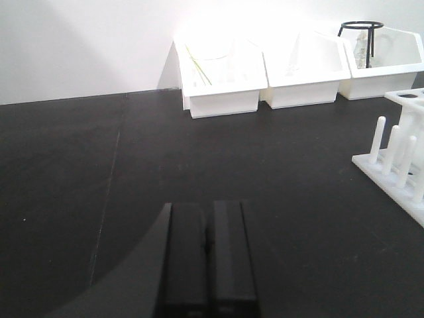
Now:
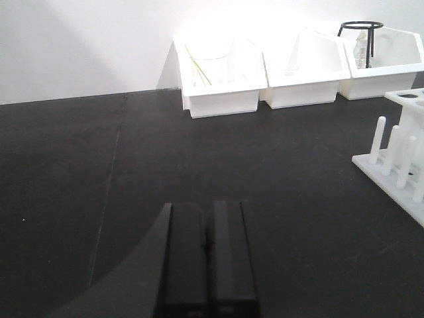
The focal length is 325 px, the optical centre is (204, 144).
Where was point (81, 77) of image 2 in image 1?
[82, 77]
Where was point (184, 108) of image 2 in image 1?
[184, 108]
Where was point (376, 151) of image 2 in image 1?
[376, 151]
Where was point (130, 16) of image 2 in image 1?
[131, 17]
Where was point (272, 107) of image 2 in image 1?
[272, 107]
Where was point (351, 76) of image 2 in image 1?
[351, 76]
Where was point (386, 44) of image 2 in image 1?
[386, 44]
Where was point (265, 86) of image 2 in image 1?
[266, 86]
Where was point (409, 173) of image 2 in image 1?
[409, 173]
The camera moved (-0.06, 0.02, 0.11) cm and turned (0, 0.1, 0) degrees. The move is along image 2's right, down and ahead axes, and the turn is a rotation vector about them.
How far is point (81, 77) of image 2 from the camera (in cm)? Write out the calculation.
In image 1: (82, 77)
Lens distortion: small
Corrected for the turn = (82, 77) rotated by (0, -0.1, 0) degrees = (81, 77)
Shift in x = 81 - 81 = 0 px, too small to triangulate
Depth by eye ≈ 77.3 cm
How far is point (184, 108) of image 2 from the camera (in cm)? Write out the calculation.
In image 1: (184, 108)
Lens distortion: small
Corrected for the turn = (184, 108) rotated by (0, -0.1, 0) degrees = (183, 108)
Shift in x = 183 - 184 = -1 px, too small to triangulate
Depth by eye ≈ 67.3 cm
